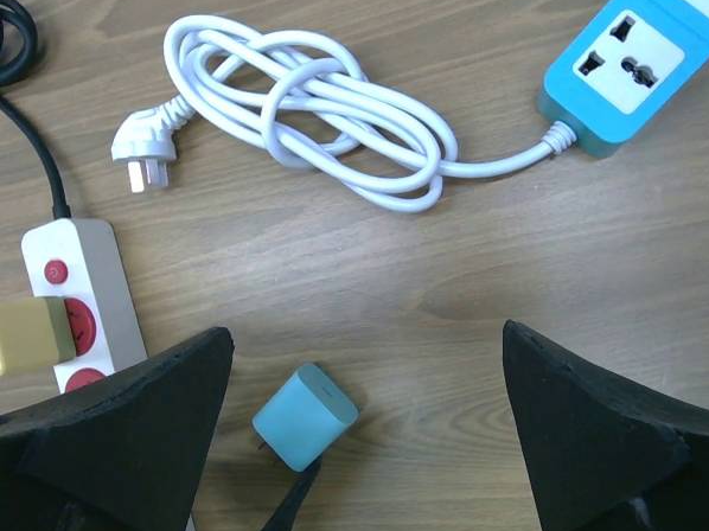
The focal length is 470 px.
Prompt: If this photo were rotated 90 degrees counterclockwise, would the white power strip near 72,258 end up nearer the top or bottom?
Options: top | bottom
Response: bottom

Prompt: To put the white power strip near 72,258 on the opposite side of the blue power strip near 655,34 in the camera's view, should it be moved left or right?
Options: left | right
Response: right

